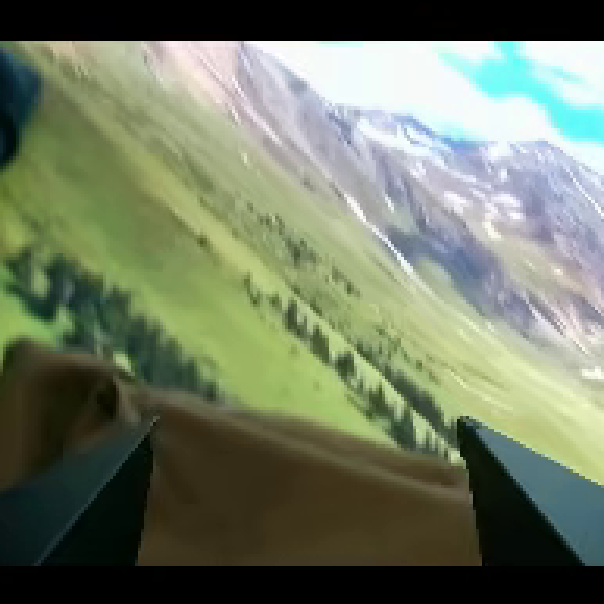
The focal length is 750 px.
### what depth is the point at <230, 233> at
Options: 43.4 centimeters | 29.3 centimeters
43.4 centimeters

### Range to the point at <395, 220>?
Options: 31.9 centimeters | 47.5 centimeters | 21.5 centimeters
47.5 centimeters

### How far away does the point at <198, 273> sit from the point where this was shot?
Options: 118.2 centimeters | 24.5 centimeters | 70.0 centimeters | 41.4 centimeters
41.4 centimeters

### Which of the point at <239, 380> and the point at <546, 217> is the camera farther from?
Options: the point at <239, 380> | the point at <546, 217>
the point at <546, 217>

### Determine whether the point at <424, 311> is positioned at a distance of less than 18 centimeters from the camera.
Options: No | Yes
No

### Find the depth of the point at <480, 305>.
Options: 46.0 centimeters | 93.1 centimeters
46.0 centimeters

### What distance is there between the point at <546, 217> and the point at <480, 305>?
Options: 9.5 centimeters | 16.8 centimeters
9.5 centimeters

